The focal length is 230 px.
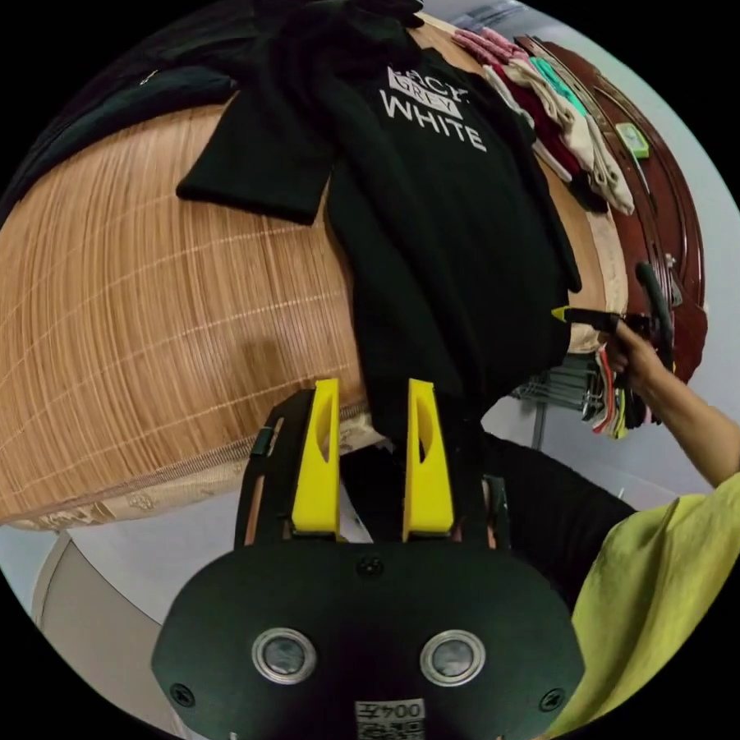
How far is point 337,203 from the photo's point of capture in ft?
0.77

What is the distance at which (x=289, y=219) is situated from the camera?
0.22 meters

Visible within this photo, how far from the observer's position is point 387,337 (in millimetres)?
276

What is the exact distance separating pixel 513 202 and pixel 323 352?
0.46m

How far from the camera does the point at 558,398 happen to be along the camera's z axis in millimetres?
1117

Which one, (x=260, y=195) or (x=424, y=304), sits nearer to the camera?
(x=260, y=195)

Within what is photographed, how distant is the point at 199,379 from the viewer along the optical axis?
0.20m

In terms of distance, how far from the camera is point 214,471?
0.701 ft

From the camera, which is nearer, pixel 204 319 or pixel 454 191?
pixel 204 319

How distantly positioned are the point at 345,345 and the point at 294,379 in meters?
0.07

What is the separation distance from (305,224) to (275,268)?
0.06 metres

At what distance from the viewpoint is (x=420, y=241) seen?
27.0 centimetres

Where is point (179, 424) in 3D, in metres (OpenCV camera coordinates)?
(-0.200, 0.053, 0.190)

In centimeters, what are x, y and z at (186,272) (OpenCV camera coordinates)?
(-18.1, -10.1, 17.7)

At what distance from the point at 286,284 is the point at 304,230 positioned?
0.228ft

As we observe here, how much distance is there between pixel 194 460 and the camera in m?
0.20

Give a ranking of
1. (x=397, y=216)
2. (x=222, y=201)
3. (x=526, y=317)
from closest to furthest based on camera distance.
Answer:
1. (x=222, y=201)
2. (x=397, y=216)
3. (x=526, y=317)

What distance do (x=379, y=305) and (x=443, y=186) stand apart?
21.7cm

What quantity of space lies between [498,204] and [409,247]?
0.778 feet

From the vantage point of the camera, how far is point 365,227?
0.25 meters

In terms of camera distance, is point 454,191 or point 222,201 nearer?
point 222,201

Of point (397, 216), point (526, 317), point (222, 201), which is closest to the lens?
point (222, 201)

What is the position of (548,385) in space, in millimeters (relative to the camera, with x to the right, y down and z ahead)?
(1129, 79, 1211)
